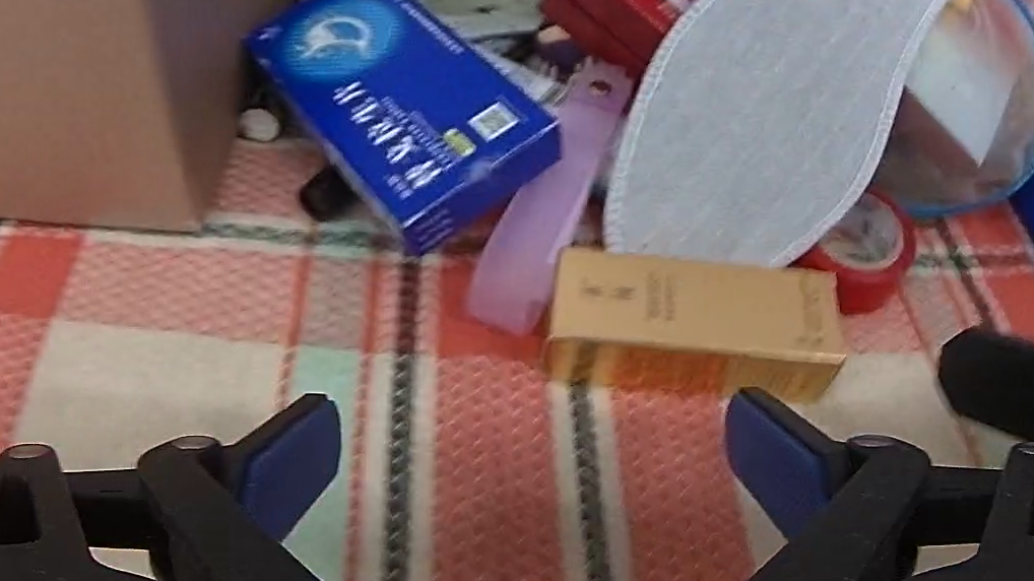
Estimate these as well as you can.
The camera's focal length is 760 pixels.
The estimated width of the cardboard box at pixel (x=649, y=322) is 35 mm.
